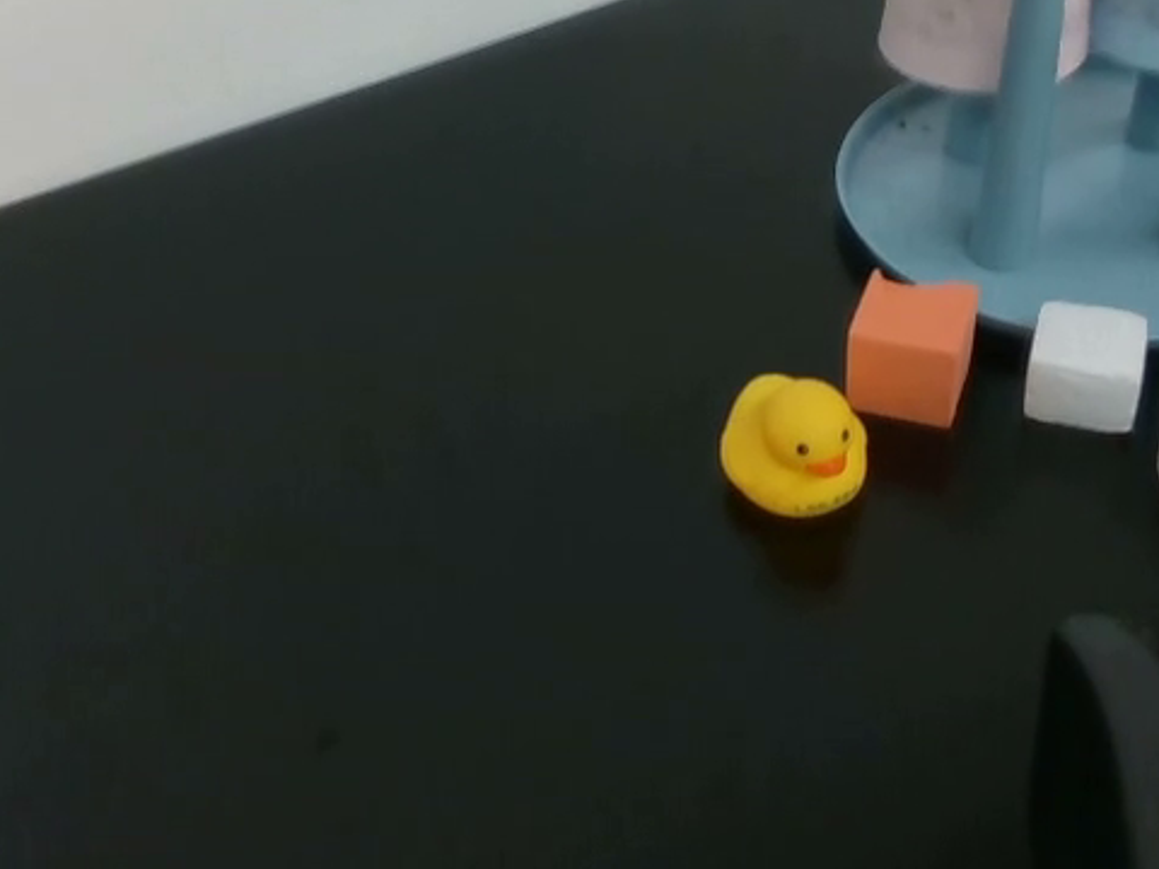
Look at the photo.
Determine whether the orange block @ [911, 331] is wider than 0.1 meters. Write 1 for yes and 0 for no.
0

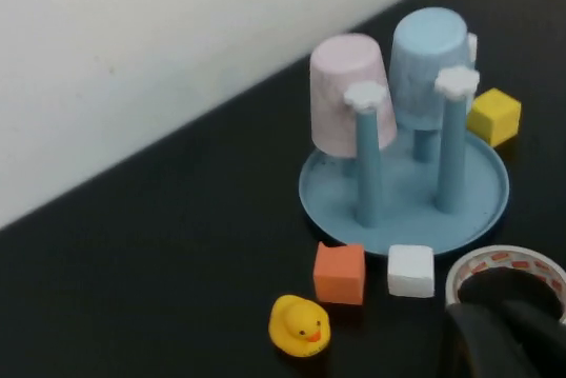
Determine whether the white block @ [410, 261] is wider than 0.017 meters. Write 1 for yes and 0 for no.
1

